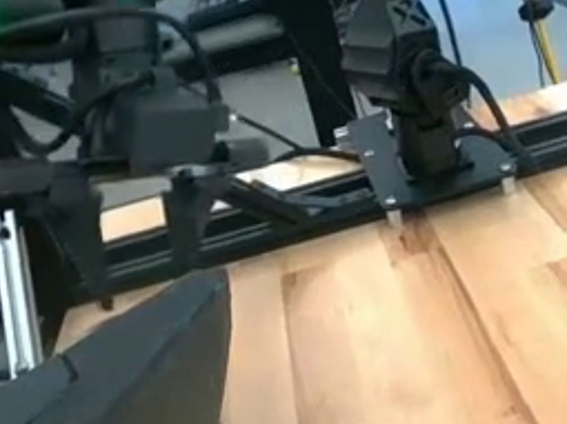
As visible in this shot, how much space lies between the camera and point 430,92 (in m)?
0.604

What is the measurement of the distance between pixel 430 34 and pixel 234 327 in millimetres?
290

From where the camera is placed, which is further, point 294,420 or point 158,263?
point 158,263

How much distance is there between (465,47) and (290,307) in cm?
315.8

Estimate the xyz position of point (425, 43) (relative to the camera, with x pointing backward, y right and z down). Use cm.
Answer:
(-59.3, 12.1, -14.2)

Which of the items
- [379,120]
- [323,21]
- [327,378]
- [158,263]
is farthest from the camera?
[323,21]

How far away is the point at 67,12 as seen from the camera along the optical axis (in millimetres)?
429

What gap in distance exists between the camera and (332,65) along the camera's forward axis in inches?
45.39

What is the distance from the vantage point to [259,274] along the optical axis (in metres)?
0.641

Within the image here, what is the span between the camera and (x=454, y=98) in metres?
0.623

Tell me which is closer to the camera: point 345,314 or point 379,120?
point 345,314

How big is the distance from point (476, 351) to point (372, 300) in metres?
0.104

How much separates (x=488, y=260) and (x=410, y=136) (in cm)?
14.5

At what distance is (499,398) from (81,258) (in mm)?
268

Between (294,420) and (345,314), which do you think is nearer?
(294,420)

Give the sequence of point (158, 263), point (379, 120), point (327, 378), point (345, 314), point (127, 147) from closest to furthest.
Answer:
point (127, 147), point (327, 378), point (345, 314), point (158, 263), point (379, 120)

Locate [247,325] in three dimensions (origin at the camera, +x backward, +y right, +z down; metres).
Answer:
(-0.580, -0.026, 0.089)

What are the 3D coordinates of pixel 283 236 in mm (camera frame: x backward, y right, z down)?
(-668, 2, 22)

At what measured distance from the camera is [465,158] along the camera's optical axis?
0.661 meters

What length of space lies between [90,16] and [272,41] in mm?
760

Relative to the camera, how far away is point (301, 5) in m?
1.112

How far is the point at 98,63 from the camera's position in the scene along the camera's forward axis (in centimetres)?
43.9

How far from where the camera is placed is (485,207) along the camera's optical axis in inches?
24.63
